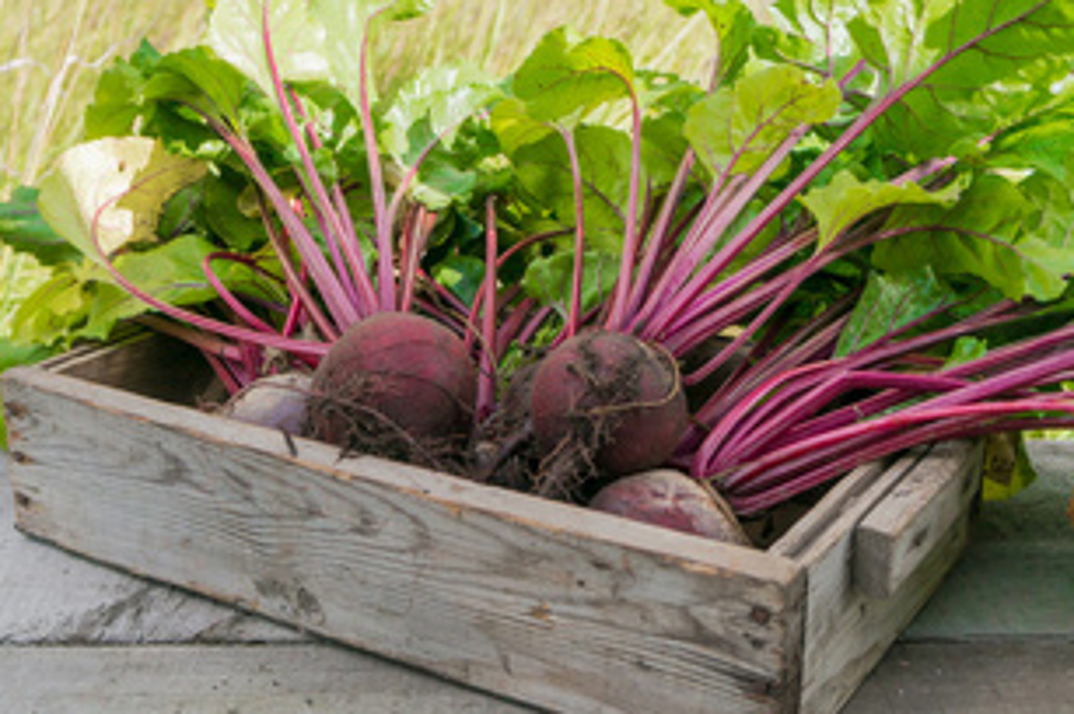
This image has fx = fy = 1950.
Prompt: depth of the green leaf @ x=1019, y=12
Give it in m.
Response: In camera coordinates, the green leaf @ x=1019, y=12 has a depth of 0.91 m.

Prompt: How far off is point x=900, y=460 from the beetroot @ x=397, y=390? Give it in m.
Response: The direct distance between the beetroot @ x=397, y=390 and point x=900, y=460 works out to 0.24 m.

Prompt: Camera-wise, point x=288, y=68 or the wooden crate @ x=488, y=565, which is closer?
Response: Of point x=288, y=68 and the wooden crate @ x=488, y=565, the lower depth value goes to the wooden crate @ x=488, y=565.

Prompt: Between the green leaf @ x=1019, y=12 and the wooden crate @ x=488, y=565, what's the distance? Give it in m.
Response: As the crow flies, the green leaf @ x=1019, y=12 to the wooden crate @ x=488, y=565 is 0.36 m.

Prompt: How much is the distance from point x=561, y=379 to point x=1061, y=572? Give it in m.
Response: The actual distance between point x=561, y=379 and point x=1061, y=572 is close to 0.30 m.

